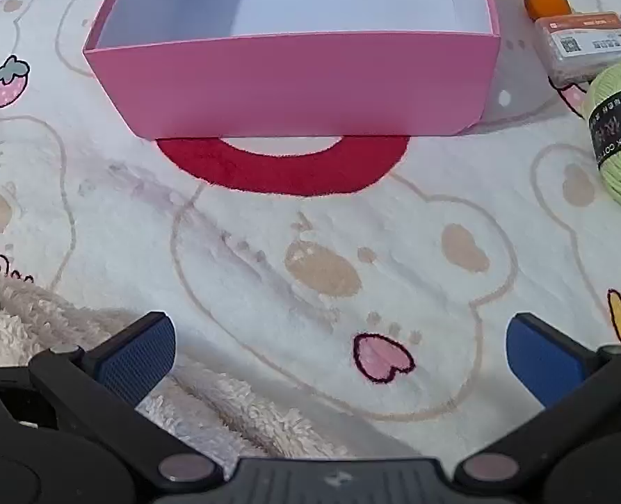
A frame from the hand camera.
### Is the separation between the pink box located at column 295, row 86 and the camera under 60 centimetres? If it isn't there, say "None".
yes

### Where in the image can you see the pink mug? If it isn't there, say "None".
None

